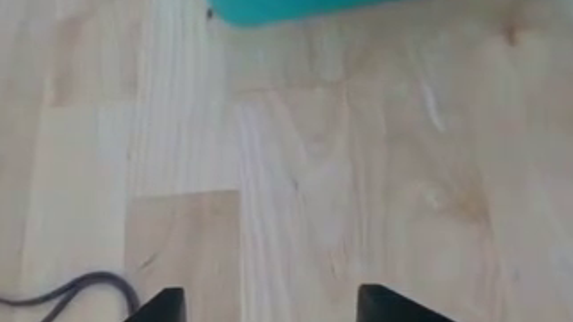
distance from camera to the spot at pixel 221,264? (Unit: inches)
8.7 in
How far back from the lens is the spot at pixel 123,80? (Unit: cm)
26.5 cm
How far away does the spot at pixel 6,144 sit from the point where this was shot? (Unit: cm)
25.6 cm
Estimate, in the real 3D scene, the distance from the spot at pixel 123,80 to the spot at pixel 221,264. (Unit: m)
0.102 m
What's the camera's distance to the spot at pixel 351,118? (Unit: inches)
9.6 in
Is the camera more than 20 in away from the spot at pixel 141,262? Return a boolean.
false
